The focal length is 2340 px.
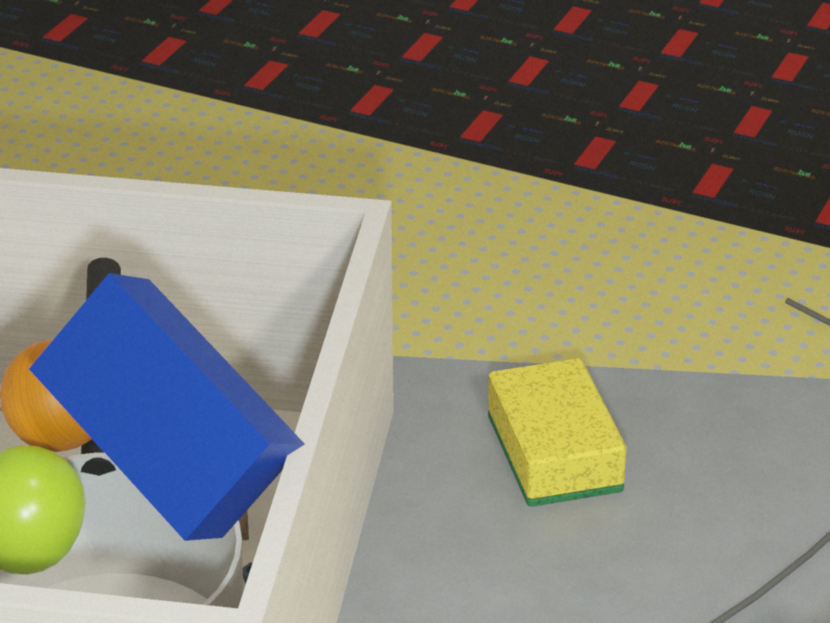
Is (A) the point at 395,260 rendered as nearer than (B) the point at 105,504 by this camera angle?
No

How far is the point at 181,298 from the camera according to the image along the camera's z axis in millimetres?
1545

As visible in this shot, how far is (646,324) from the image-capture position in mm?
1672

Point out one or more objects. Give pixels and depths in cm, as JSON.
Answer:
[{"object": "sponge", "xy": [556, 433], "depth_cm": 151.0}]

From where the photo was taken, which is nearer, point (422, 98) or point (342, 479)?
point (342, 479)

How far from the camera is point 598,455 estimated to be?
58.91 inches

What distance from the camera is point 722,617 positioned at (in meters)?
1.418

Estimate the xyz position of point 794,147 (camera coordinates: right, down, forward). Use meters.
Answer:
(0.495, -0.213, 3.052)

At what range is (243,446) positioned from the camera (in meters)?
1.252

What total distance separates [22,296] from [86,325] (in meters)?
0.287

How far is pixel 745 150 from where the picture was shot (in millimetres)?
3046

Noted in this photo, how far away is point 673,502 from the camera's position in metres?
1.512

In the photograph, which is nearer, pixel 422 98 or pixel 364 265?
pixel 364 265

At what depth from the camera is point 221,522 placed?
1.284m

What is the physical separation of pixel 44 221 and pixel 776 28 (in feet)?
6.455

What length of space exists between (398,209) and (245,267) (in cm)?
29.4

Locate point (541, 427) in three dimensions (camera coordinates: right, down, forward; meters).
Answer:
(0.082, 0.075, 1.516)

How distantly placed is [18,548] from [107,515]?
11.5 cm
